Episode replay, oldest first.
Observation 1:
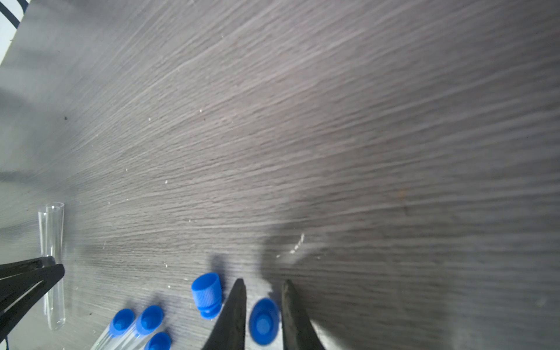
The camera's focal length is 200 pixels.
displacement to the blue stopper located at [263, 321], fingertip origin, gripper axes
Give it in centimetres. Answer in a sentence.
The move is 0.4 centimetres left, 0.8 centimetres down and 1.0 centimetres back.

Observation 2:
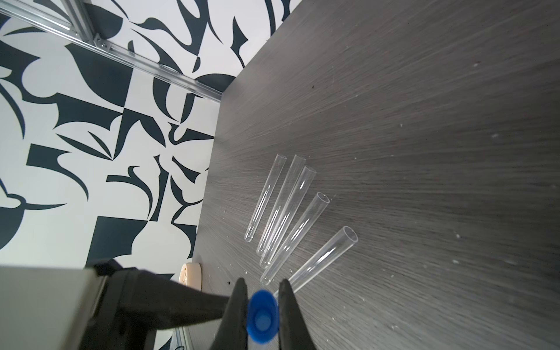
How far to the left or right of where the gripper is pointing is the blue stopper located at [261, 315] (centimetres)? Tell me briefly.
Around 0.4 centimetres left.

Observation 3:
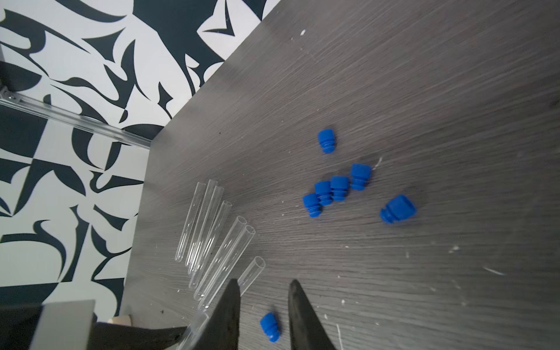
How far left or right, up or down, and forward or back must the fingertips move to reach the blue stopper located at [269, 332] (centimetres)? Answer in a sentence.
Move the gripper 0.1 centimetres left, 12.9 centimetres down and 4.8 centimetres forward.

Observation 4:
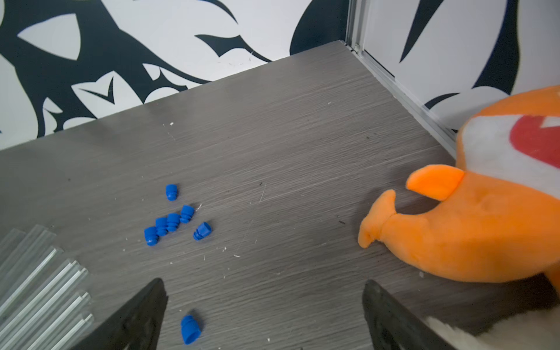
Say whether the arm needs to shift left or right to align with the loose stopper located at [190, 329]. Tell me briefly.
Should be left.

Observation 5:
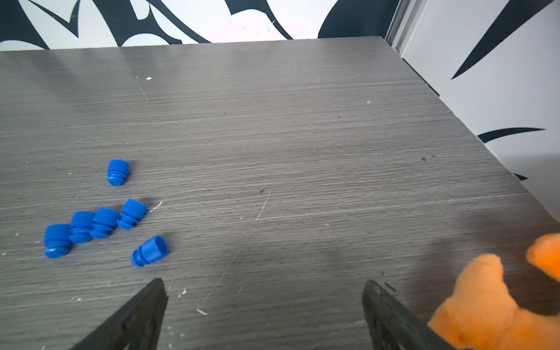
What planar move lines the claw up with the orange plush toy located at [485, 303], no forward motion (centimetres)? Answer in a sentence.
Move 10.3 centimetres right and 0.5 centimetres down to align with the orange plush toy located at [485, 303].

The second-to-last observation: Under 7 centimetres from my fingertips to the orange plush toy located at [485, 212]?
no

